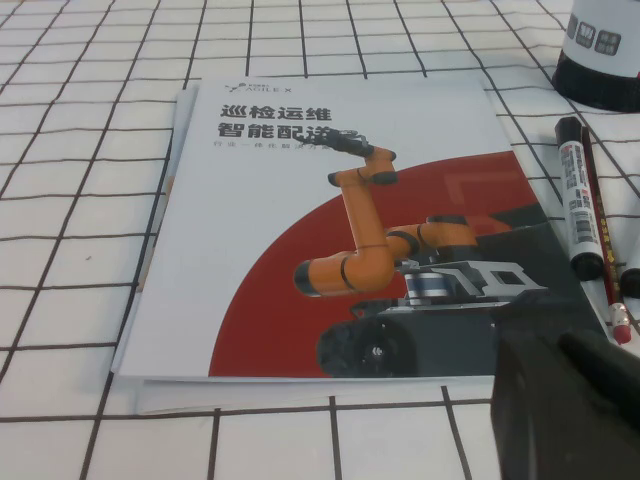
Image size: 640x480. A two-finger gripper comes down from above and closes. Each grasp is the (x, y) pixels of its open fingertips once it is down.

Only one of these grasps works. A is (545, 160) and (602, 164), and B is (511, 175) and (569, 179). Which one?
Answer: A

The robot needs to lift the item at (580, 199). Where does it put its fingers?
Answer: [[524, 182], [634, 199]]

